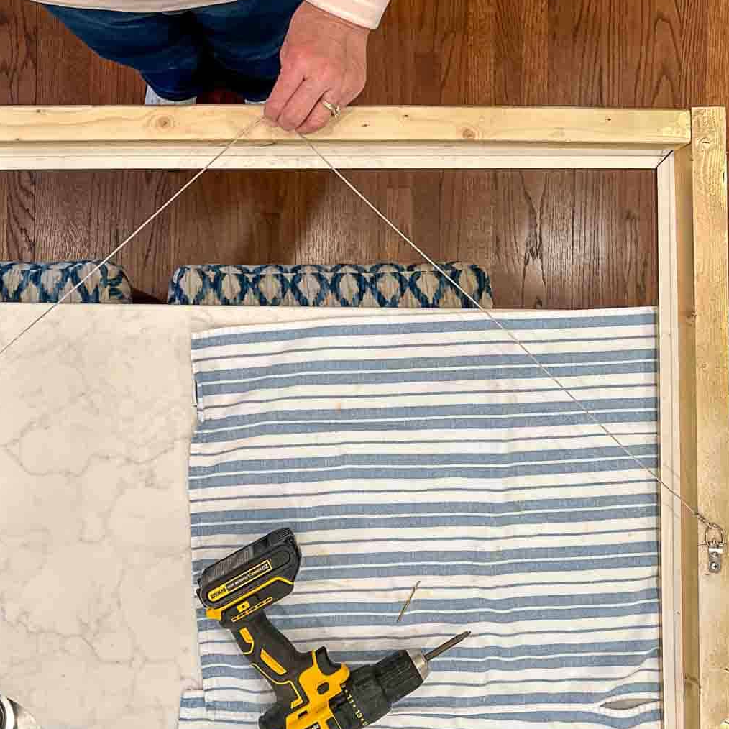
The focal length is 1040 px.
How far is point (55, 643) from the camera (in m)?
1.156
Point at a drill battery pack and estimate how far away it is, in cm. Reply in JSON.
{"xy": [250, 578], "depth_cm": 107.1}
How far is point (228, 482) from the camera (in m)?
1.146
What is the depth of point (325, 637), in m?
1.135
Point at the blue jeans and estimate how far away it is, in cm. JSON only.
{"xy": [200, 40], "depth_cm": 127.3}
